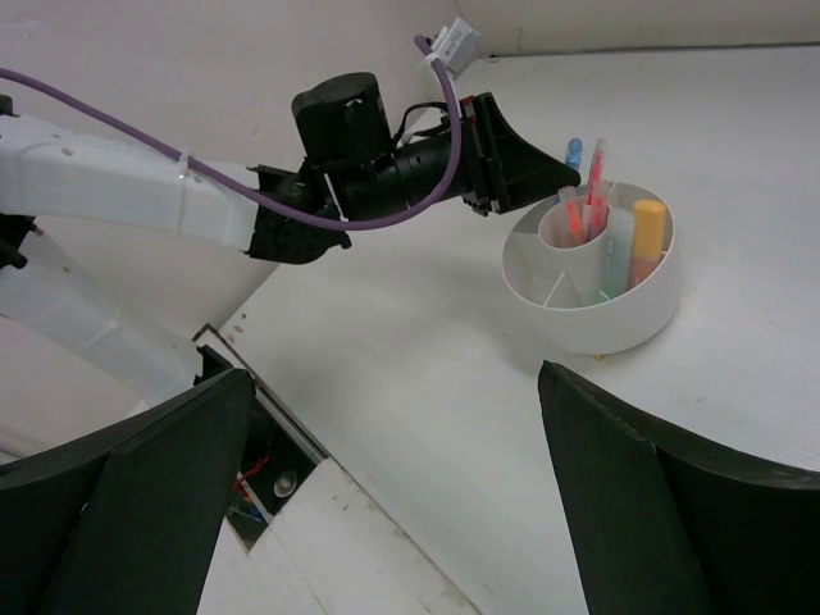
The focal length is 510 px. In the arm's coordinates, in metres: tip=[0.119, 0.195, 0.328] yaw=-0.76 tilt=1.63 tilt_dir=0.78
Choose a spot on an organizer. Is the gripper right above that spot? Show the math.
Organizer: pixel (607, 327)
Going straight down, the gripper lands at: (618, 611)
Gap right in the image ≈ 0.056 m (measured in the arm's xy plane; from this camera angle, the point appears left of the landing spot)
Gap up in the image ≈ 0.186 m
Image right, in the arm's axes = (cos(yaw), sin(yaw)) = (cos(-0.76), sin(-0.76)) = (0.725, -0.689)
Image up, in the arm's axes = (-sin(yaw), cos(yaw)) = (0.689, 0.725)
Move = gap right × image right + gap up × image up = 0.056 × (0.725, -0.689) + 0.186 × (0.689, 0.725) = (0.169, 0.096) m
Goal = tip + move = (0.119, 0.195) + (0.169, 0.096) = (0.288, 0.291) m
Distance to move = √(0.169² + 0.096²) = 0.194 m
Lined up (within 0.02 m)? 0.194 ≥ 0.02, so no
